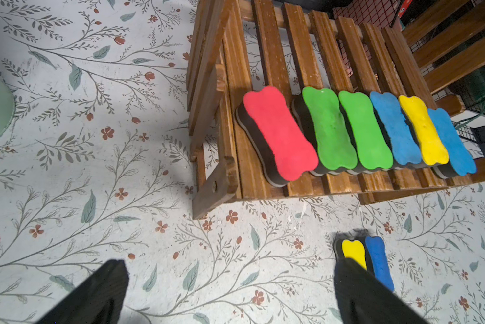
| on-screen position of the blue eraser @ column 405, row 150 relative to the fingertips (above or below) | above |
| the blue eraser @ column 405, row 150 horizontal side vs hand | right |
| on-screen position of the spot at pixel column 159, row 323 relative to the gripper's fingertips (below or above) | below |
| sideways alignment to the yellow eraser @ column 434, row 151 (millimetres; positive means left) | -196 |
